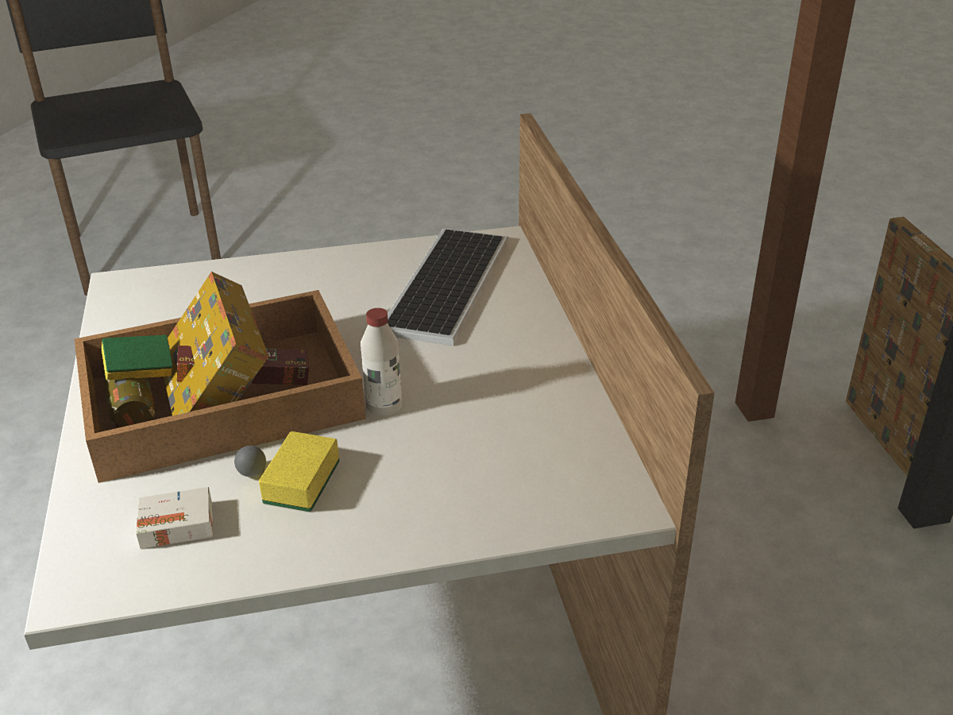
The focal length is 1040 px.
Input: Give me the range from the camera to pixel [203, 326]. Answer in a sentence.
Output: The camera is 5.0 feet from pixel [203, 326].
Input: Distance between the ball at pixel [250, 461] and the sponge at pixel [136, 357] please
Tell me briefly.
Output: Roughly 0.9 feet.
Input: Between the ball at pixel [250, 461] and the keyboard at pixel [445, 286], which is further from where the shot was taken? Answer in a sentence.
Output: The keyboard is farther.
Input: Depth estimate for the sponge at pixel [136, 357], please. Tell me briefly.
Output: Maybe 5.0 feet.
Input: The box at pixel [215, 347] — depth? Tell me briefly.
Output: Around 4.8 feet.
